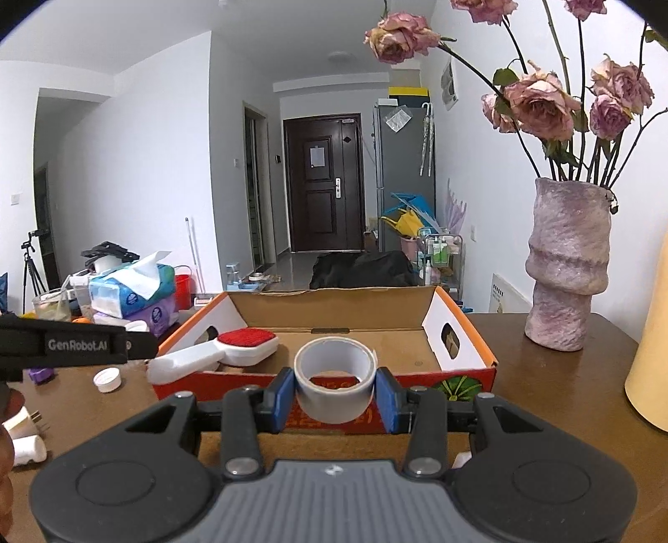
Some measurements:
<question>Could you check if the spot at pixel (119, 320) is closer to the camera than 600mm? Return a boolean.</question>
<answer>true</answer>
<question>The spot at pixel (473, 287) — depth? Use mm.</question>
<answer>1619mm</answer>
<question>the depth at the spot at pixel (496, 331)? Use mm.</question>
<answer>432mm</answer>
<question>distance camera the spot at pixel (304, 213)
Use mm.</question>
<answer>4491mm</answer>
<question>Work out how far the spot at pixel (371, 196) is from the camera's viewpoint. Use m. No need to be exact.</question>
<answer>4.30m</answer>
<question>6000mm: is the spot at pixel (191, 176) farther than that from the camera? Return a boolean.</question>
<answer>false</answer>
